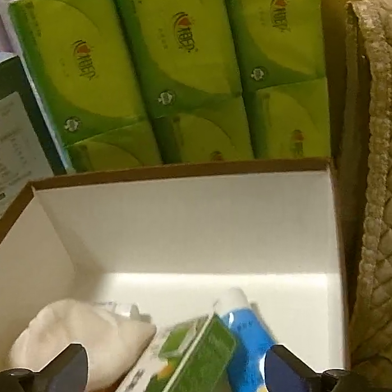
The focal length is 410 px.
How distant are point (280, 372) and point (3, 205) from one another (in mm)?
413

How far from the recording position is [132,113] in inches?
13.65

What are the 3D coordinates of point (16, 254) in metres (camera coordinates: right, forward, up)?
(-0.144, 0.314, -0.044)

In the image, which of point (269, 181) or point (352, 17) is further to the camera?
point (352, 17)

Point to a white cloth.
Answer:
(94, 341)

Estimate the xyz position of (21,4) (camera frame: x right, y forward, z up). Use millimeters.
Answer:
(-129, 280, 151)

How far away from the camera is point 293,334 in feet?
1.006

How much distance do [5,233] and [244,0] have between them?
264 millimetres

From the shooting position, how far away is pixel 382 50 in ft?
1.204

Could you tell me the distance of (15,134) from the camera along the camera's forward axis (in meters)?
0.422

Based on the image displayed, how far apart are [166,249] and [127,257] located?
42mm

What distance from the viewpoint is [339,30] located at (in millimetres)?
407

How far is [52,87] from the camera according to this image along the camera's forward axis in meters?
0.321

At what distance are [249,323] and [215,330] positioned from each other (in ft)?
0.128

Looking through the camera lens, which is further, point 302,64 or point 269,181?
point 302,64

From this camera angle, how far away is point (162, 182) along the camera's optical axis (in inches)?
12.50

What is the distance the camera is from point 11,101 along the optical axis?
406mm

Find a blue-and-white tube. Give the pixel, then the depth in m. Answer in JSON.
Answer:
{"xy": [251, 370], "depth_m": 0.273}

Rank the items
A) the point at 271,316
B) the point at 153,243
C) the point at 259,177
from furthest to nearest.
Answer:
the point at 153,243 → the point at 271,316 → the point at 259,177
